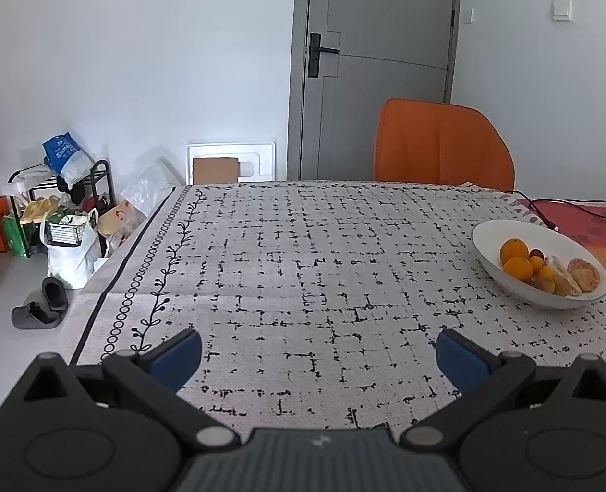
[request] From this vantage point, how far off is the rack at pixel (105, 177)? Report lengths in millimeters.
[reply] About 1765 mm.
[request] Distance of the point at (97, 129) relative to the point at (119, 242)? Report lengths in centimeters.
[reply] About 66.3 cm.
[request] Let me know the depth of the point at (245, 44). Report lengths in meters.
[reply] About 1.569 m.
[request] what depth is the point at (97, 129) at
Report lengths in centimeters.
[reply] About 166.7 cm.
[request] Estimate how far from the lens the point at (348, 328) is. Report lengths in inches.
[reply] About 12.9 in.
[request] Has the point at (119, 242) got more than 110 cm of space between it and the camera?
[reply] Yep.
